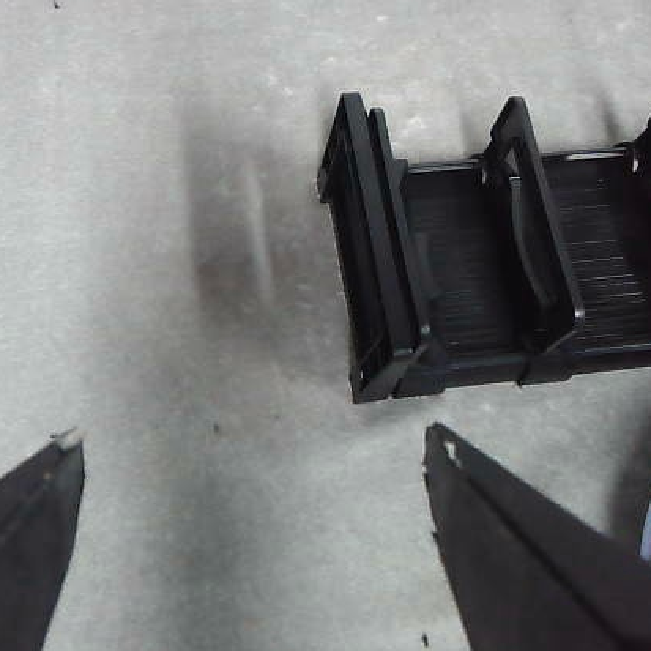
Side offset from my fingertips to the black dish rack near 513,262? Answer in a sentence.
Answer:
The left/right displacement of the black dish rack near 513,262 relative to the tool tip is 12.5 centimeters right.
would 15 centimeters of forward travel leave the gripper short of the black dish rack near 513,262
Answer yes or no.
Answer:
Yes.
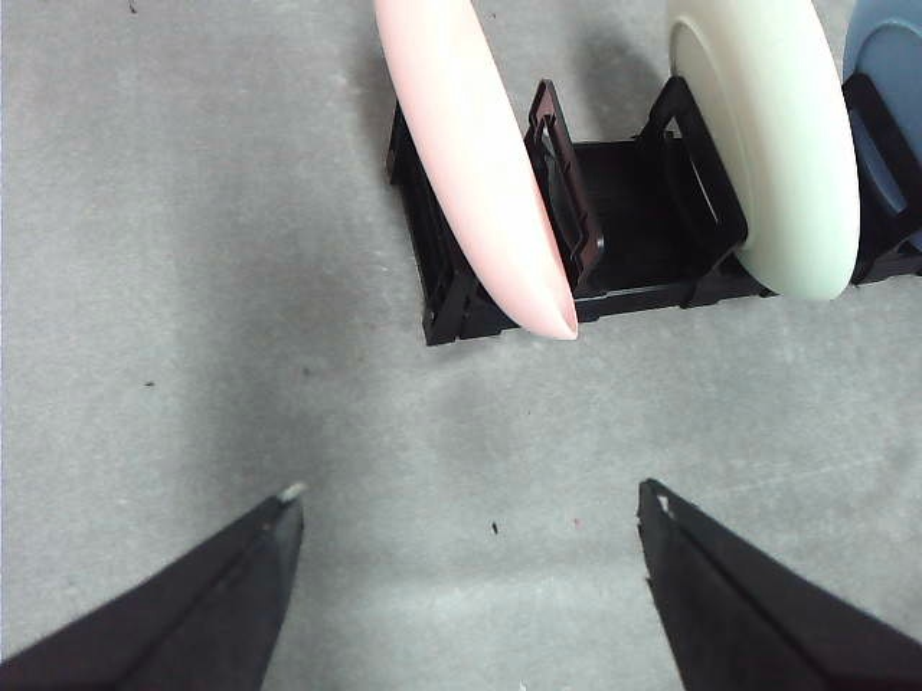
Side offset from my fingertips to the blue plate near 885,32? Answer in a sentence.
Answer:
The left/right displacement of the blue plate near 885,32 relative to the tool tip is 22.2 centimeters right.
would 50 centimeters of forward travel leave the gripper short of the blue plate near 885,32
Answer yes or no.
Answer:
No.
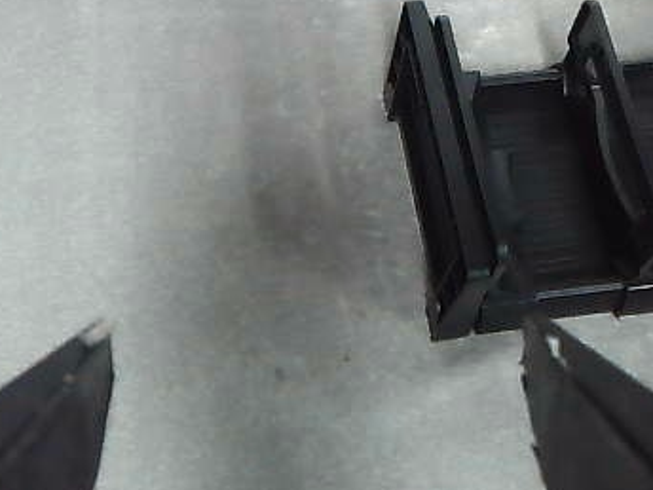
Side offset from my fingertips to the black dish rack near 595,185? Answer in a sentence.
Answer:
The left/right displacement of the black dish rack near 595,185 relative to the tool tip is 12.4 centimeters right.
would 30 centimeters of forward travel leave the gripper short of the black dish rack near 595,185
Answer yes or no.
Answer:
No.
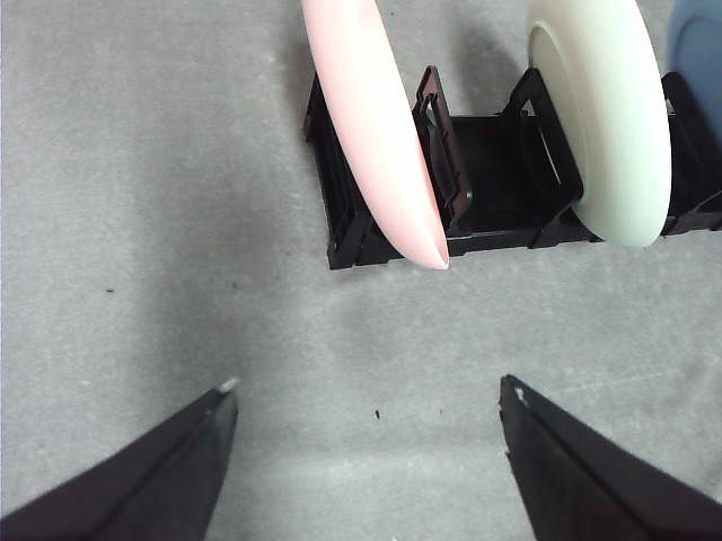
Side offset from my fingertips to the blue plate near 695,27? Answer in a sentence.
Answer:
The left/right displacement of the blue plate near 695,27 relative to the tool tip is 23.0 centimeters right.
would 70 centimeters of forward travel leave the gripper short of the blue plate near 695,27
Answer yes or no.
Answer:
No.
